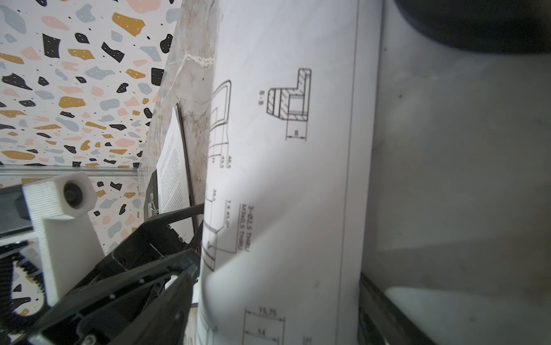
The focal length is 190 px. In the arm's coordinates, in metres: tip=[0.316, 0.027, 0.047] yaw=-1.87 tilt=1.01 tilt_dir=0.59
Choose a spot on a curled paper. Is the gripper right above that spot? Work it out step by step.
Curled paper: at (283, 209)
Spot straight below the gripper: (269, 281)
Error right in the picture ~ 0.017 m
Error up in the picture ~ 0.034 m
Picture right, in the arm's axes = (cos(yaw), sin(yaw)) = (cos(-1.87), sin(-1.87)) = (-0.295, -0.956)
Picture up, in the arm's axes = (-sin(yaw), cos(yaw)) = (0.956, -0.295)
Move = error right * picture right + error up * picture up = 0.017 * (-0.295, -0.956) + 0.034 * (0.956, -0.295) = (0.027, -0.026) m
Goal = tip + move = (0.316, 0.027) + (0.027, -0.026) = (0.343, 0.001) m
Distance to move = sqrt(0.027**2 + (-0.026)**2) = 0.037 m
Lined up (within 0.02 m)? 0.037 >= 0.02, so no
